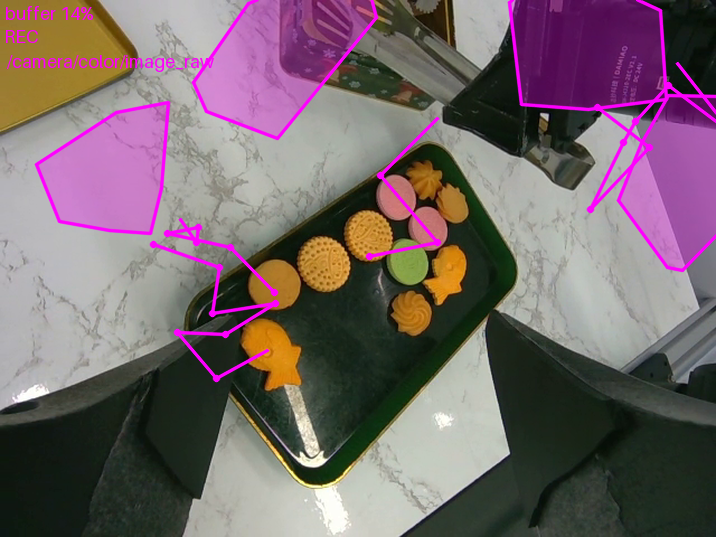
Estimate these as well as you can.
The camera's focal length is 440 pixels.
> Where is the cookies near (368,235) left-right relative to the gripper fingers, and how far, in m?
right 0.006 metres
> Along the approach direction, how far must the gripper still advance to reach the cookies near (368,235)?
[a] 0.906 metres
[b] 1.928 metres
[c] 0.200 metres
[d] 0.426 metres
c
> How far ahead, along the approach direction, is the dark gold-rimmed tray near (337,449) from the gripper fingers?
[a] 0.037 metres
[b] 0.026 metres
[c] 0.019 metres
a
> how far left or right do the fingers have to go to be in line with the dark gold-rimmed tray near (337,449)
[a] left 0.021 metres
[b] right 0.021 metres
a
